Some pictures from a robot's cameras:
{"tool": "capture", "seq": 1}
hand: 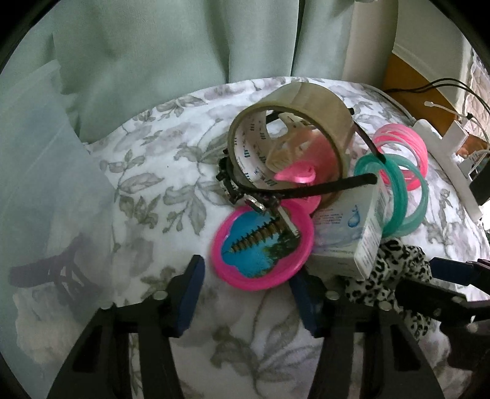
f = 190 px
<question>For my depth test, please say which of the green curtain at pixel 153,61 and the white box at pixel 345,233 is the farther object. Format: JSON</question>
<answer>{"result": "green curtain"}</answer>
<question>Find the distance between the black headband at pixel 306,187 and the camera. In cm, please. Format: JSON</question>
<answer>{"result_cm": 11.2}</answer>
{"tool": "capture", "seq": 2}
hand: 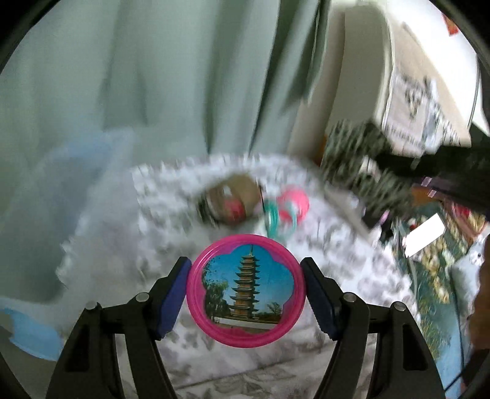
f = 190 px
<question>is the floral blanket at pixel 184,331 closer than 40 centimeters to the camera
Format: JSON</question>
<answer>{"result": true}</answer>
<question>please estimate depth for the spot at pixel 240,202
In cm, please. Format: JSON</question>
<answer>{"result_cm": 29.2}</answer>
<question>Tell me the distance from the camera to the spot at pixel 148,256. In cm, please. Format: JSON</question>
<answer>{"result_cm": 26.9}</answer>
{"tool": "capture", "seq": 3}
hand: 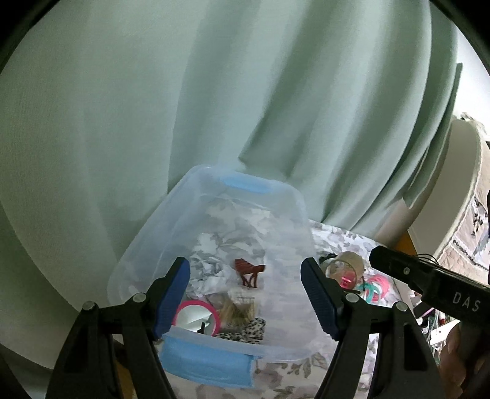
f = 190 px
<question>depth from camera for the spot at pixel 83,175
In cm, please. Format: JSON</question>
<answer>{"result_cm": 13.4}</answer>
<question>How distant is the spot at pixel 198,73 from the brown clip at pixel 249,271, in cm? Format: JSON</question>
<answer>{"result_cm": 38.9}</answer>
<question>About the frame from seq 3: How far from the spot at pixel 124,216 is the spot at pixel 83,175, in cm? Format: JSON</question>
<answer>{"result_cm": 10.5}</answer>
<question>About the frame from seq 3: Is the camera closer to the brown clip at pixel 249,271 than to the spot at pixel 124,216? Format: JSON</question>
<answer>{"result": false}</answer>
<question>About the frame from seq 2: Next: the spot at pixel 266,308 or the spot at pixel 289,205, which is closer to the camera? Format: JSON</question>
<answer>{"result": "spot at pixel 266,308"}</answer>
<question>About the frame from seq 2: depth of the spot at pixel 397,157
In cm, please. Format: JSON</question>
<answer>{"result_cm": 9.6}</answer>
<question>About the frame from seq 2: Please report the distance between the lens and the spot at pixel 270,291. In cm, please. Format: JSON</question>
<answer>{"result_cm": 10.1}</answer>
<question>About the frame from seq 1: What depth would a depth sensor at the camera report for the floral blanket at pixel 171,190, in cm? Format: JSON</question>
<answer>{"result_cm": 17.1}</answer>
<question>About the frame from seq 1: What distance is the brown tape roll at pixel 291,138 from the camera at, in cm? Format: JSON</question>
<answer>{"result_cm": 13.6}</answer>
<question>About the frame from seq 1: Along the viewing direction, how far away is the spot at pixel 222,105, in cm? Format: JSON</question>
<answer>{"result_cm": 24.0}</answer>
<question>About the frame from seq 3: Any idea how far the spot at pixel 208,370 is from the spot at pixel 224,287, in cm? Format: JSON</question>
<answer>{"result_cm": 14.9}</answer>
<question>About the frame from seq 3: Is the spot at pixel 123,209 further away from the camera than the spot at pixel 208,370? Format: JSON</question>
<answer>{"result": true}</answer>
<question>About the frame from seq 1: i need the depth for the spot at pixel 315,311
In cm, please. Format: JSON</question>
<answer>{"result_cm": 6.8}</answer>
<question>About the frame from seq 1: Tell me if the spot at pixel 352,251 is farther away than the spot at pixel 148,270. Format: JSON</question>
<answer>{"result": false}</answer>
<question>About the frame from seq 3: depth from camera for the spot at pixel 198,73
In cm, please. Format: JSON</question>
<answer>{"result_cm": 28.0}</answer>
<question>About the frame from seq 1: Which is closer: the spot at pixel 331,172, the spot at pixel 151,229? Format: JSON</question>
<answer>{"result": "spot at pixel 331,172"}</answer>
